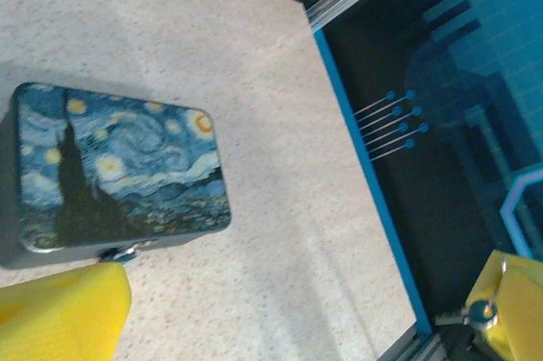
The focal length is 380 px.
From the padlock at (123, 252), the jaws are off to the right as seen in the photo.
Toward the tin at (115, 172), the padlock at (123, 252) must move in the image in this vertical direction: up.
Best lateral move for the gripper to line up with the tin at (115, 172): left.
